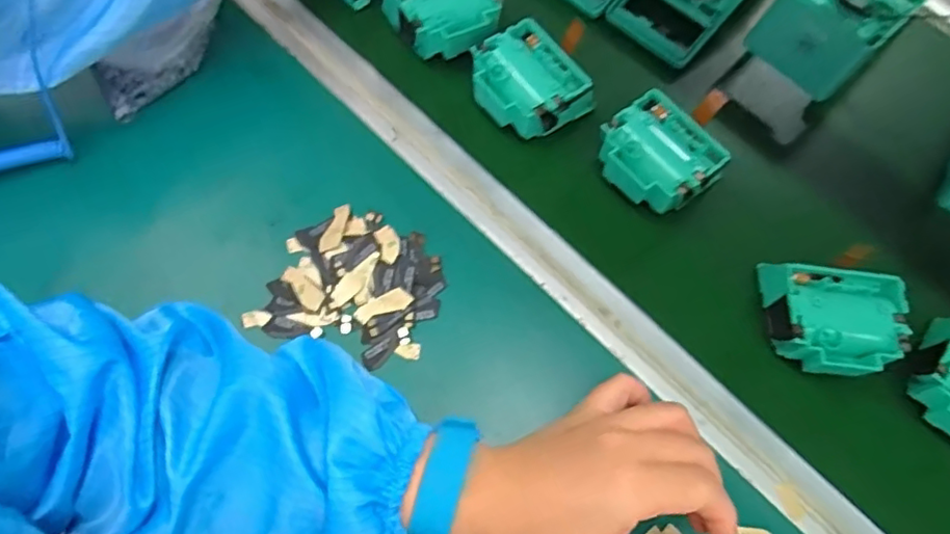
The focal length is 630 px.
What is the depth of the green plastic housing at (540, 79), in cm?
46.2
